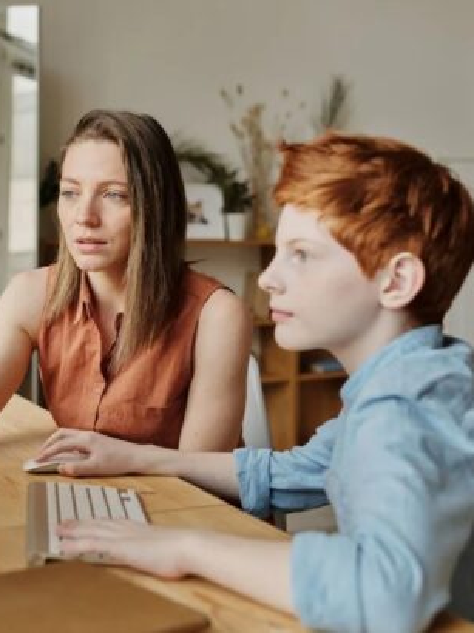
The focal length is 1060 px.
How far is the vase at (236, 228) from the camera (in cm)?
498.4
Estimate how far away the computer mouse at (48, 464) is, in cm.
149.9
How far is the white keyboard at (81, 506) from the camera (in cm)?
126.5
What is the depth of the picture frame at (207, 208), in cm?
498.8
